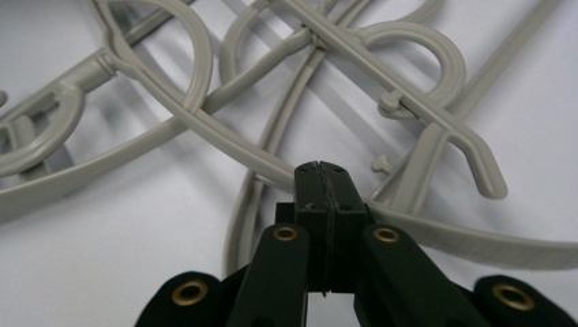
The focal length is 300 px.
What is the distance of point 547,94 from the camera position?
0.179 metres

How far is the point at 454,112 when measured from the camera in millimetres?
150

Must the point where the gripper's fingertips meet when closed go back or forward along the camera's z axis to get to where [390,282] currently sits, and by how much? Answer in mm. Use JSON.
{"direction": "back", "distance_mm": 58}

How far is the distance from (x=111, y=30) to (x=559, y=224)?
0.265 meters

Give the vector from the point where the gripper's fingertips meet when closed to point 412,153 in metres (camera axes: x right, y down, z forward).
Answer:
(0.045, -0.011, 0.017)

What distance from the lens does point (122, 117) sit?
17.2 centimetres

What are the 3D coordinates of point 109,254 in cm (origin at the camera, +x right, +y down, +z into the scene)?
(-8.6, 4.4, 14.1)

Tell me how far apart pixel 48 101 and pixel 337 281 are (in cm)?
18.6

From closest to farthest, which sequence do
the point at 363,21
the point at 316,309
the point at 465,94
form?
the point at 316,309, the point at 465,94, the point at 363,21

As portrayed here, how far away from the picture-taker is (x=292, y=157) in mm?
161

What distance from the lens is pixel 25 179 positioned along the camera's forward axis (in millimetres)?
150

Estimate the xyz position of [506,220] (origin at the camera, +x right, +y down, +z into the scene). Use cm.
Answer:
(10.9, 2.9, 14.8)

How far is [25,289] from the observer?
0.135 metres

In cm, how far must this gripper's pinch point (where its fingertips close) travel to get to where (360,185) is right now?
5.2

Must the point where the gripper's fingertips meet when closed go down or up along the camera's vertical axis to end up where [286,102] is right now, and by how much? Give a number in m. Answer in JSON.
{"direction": "up", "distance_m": 0.040}

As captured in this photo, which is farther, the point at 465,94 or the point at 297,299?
the point at 465,94

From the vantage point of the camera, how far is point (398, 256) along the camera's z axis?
6.1 cm

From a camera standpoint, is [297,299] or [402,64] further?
[402,64]

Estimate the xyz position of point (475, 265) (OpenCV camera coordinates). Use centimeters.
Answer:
(8.0, 4.3, 12.6)

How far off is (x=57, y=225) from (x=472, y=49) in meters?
0.263

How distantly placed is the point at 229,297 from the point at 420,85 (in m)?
0.171

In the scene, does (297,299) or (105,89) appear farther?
(105,89)

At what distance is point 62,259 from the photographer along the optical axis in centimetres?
14.0

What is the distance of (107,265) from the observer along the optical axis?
139 millimetres

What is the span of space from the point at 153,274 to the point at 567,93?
0.255 metres

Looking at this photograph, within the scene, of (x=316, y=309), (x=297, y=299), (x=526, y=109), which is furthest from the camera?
(x=526, y=109)

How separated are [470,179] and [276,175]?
0.110m
